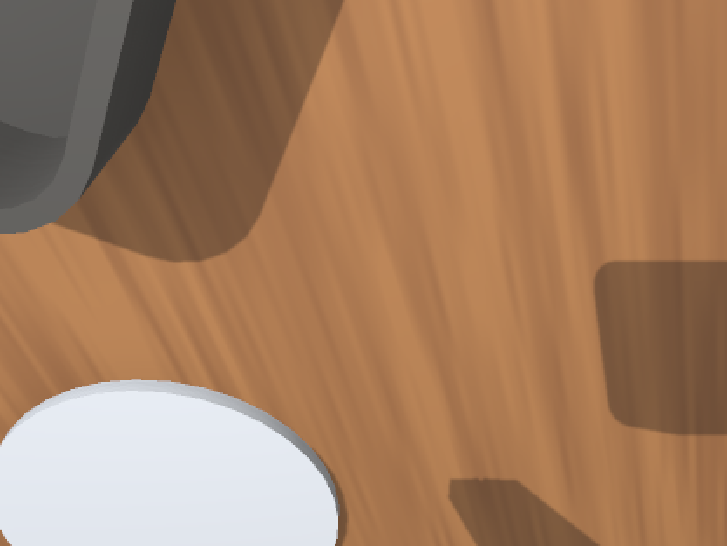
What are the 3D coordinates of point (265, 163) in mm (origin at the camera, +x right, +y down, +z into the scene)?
(-19, -22, 145)

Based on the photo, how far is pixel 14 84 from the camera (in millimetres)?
135

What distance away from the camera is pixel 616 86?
0.442 feet

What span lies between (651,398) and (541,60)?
0.295 feet

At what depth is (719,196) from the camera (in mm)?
146

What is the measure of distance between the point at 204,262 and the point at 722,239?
11.0cm

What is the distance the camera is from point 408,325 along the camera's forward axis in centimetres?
16.6

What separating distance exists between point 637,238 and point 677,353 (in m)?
0.03

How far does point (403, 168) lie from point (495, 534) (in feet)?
0.38

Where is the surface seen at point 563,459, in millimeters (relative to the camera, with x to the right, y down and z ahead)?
(52, 48, 188)

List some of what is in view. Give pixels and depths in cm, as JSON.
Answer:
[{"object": "coaster", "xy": [161, 498], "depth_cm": 19.3}]

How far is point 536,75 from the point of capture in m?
0.13

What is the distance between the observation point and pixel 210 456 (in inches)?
7.25

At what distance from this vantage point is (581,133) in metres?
0.14

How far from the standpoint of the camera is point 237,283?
0.527ft
